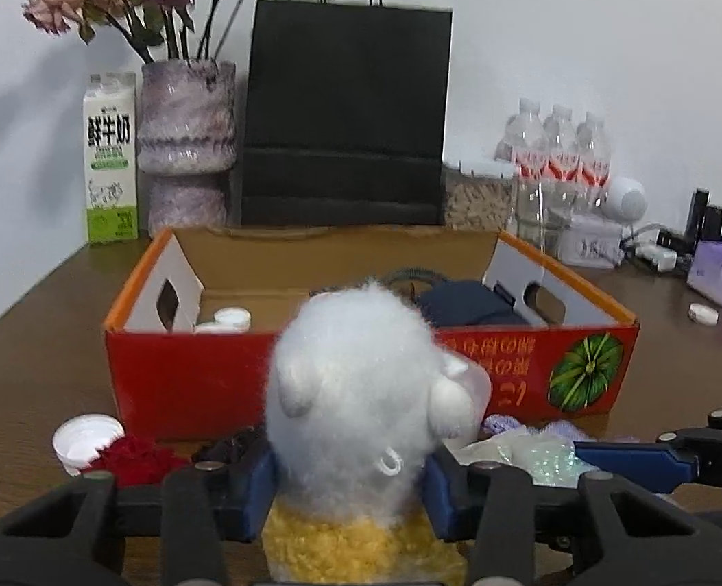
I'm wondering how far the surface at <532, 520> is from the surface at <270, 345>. about 19.3 centimeters
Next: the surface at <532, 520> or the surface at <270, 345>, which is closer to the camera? the surface at <532, 520>
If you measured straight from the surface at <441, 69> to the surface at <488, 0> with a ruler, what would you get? about 20.9 centimeters
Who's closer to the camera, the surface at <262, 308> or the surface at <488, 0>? the surface at <262, 308>
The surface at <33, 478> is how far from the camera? about 22.7 centimeters
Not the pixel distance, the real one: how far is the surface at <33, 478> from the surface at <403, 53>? about 59.6 centimeters
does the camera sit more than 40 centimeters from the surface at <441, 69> yep
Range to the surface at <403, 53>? about 59.7 centimeters
